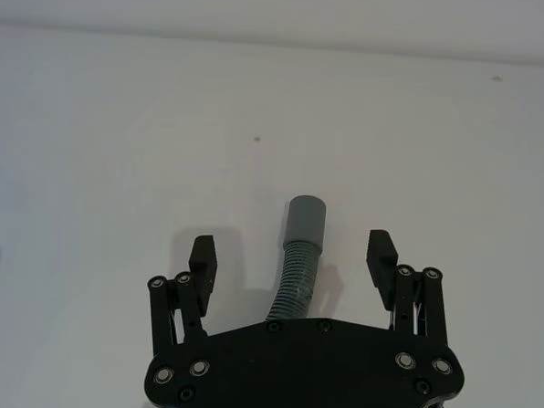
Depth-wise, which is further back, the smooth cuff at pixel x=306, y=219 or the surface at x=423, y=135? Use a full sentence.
Looking at the smooth cuff at pixel x=306, y=219 and the surface at x=423, y=135, the one further back is the surface at x=423, y=135.

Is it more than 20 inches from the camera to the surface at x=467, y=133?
No

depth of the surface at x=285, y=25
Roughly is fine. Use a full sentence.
The surface at x=285, y=25 sits 15 inches from the camera.

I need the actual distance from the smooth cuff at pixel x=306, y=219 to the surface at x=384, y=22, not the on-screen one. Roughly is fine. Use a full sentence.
Taking depth into account, the smooth cuff at pixel x=306, y=219 and the surface at x=384, y=22 are 10 inches apart.

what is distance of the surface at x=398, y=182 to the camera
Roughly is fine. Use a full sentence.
The camera is separated from the surface at x=398, y=182 by 11 inches.

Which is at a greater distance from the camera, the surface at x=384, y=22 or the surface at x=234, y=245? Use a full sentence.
In this photo, of the surface at x=384, y=22 and the surface at x=234, y=245, the more distant one is the surface at x=384, y=22.

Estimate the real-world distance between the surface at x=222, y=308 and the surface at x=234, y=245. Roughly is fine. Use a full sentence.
Between the surface at x=222, y=308 and the surface at x=234, y=245, the distance is 2 inches.

